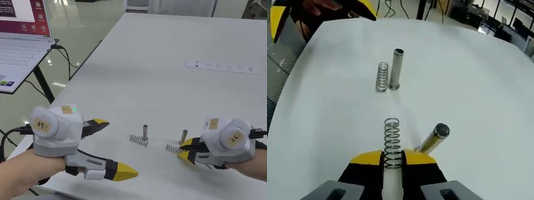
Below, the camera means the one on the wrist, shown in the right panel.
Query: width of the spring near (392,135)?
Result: roughly 1.7 centimeters
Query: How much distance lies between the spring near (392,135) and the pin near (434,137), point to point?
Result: roughly 5.9 centimeters
